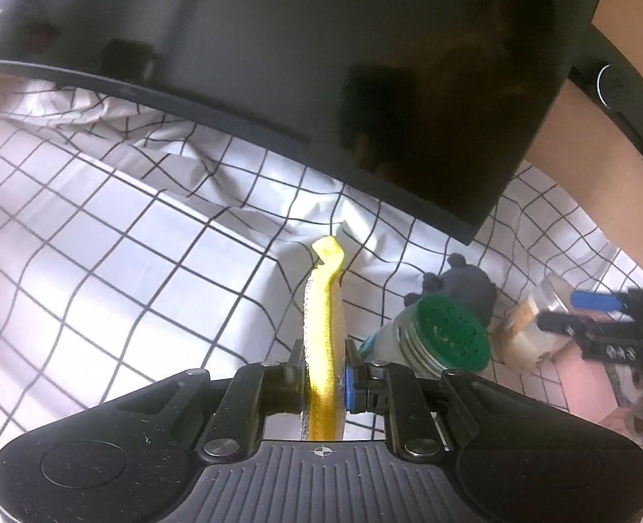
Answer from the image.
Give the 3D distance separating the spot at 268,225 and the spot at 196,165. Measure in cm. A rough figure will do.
Around 10 cm, point to point.

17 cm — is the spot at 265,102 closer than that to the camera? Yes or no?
no

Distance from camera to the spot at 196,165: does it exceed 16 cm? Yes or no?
yes

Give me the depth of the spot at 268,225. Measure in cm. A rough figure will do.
The spot at 268,225 sits about 30 cm away.

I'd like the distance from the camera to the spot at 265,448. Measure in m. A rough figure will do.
Its depth is about 0.06 m.

